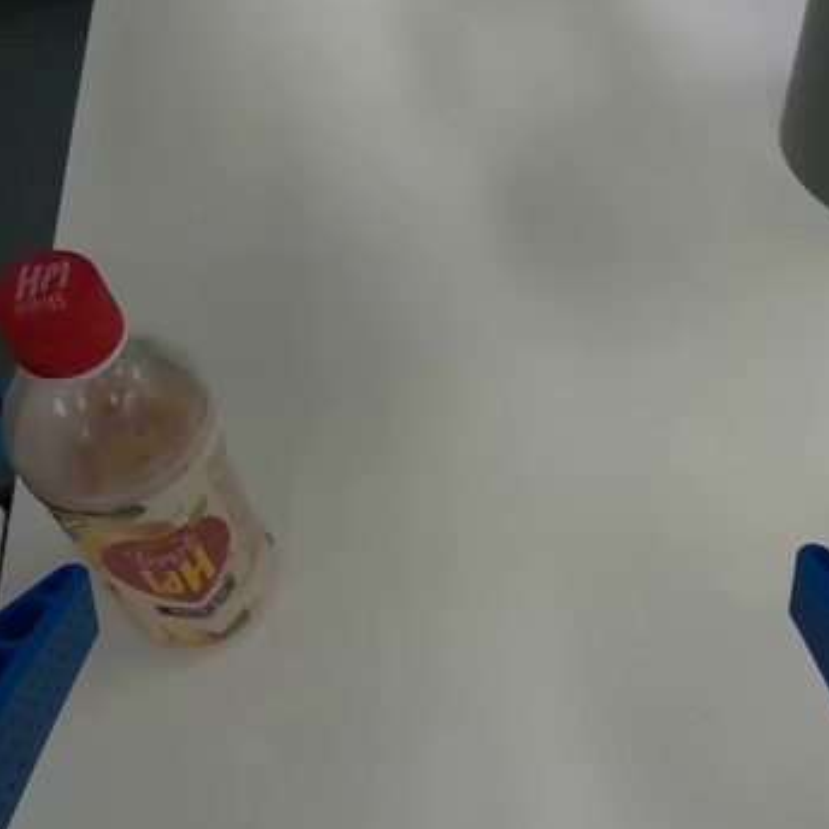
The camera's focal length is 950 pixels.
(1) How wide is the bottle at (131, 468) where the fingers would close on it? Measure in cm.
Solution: About 6.1 cm
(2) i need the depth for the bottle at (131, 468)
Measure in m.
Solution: About 0.291 m
